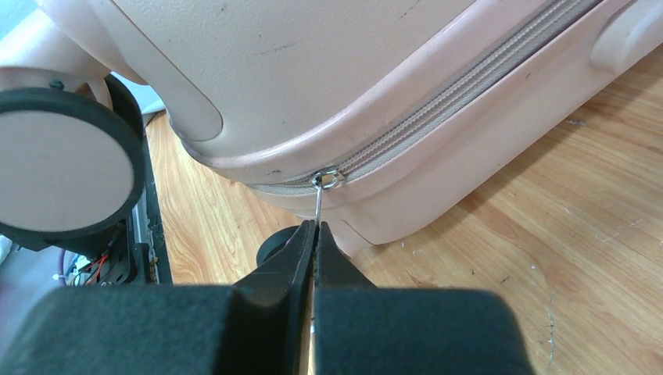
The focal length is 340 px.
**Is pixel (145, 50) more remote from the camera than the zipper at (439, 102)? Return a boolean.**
False

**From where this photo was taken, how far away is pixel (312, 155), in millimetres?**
Roughly 145 millimetres

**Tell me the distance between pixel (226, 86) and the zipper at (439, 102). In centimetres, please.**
Roughly 8.7 centimetres

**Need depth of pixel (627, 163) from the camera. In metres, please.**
Roughly 0.196 metres

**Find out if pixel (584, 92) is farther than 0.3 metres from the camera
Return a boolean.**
False

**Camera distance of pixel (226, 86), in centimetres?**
Roughly 12.5 centimetres

